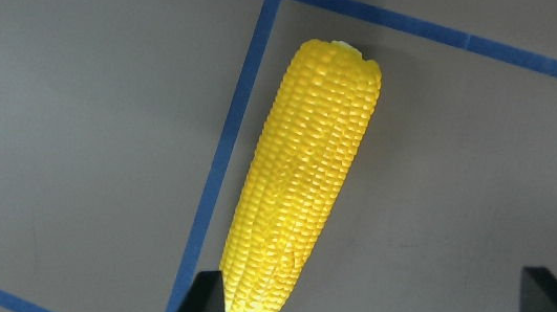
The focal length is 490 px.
I want to know how far the corn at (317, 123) is from the camera.
[1] 24.1cm [2] 13.6cm
1

Which way, and how far, should the hand shift sideways to be centered on the corn?
Left 1.9cm

